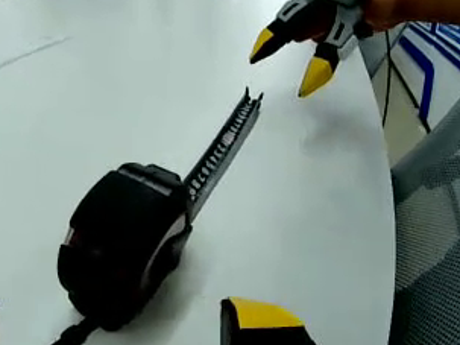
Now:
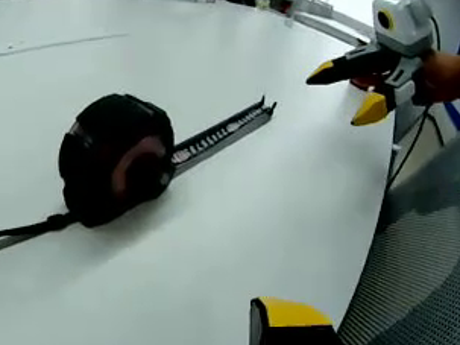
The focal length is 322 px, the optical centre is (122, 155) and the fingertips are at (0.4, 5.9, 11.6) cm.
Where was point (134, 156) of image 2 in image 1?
[159, 249]
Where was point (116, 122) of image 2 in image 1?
[126, 216]
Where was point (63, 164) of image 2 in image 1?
[65, 276]
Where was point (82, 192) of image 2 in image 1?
[98, 299]
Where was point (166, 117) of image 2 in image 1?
[179, 185]
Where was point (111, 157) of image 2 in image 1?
[133, 262]
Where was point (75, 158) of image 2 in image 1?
[81, 268]
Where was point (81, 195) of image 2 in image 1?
[97, 302]
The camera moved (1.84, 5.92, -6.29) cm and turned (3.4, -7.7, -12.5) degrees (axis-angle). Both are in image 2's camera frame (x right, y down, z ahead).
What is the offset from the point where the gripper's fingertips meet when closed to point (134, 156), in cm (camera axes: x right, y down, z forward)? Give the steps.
Same point in image 1: (159, 249)
Lens distortion: small
Without the rotation = (159, 249) rotated by (-3.4, 7.7, 12.5) degrees = (180, 283)
Shift in y = 283 - 156 = 127 px
Pixels from centre = 283 - 155 = 128 px
Depth = (focal length × move down - pixels from centre × move ahead) / shift = (322 × 5.92 - 128 × (-6.29)) / 127 = (1906.24 - (-805.12)) / 127 = 2711.36 / 127 = 21.3 cm
Right of the camera = (x - centre x) × depth / focal length = (134 - 122) × 21.3 / 322 = 0.8 cm
Down from the camera = (y - centre y) × depth / focal length = (156 - 155) × 21.3 / 322 = 0.1 cm
Offset = (right, down, depth) - fingertips = (0.8, 0.1, 21.3) - (0.4, 5.9, 11.6) = (0.4, -5.8, 9.7) cm
Between the fingers? no
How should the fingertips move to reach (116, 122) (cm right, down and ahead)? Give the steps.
Same point in image 1: (126, 216)
Lens distortion: small
Without the rotation = (126, 216) rotated by (-3.4, 7.7, 12.5) degrees = (154, 241)
Shift in y = 241 - 122 = 119 px
Pixels from centre = 241 - 155 = 86 px
Depth = (focal length × move down - pixels from centre × move ahead) / shift = (322 × 5.92 - 86 × (-6.29)) / 119 = (1906.24 - (-540.94)) / 119 = 2447.18 / 119 = 20.6 cm
Right of the camera = (x - centre x) × depth / focal length = (116 - 122) × 20.6 / 322 = -0.4 cm
Down from the camera = (y - centre y) × depth / focal length = (122 - 155) × 20.6 / 322 = -2.1 cm
Offset = (right, down, depth) - fingertips = (-0.4, -2.1, 20.6) - (0.4, 5.9, 11.6) = (-0.8, -8.0, 9.0) cm
Between the fingers? no
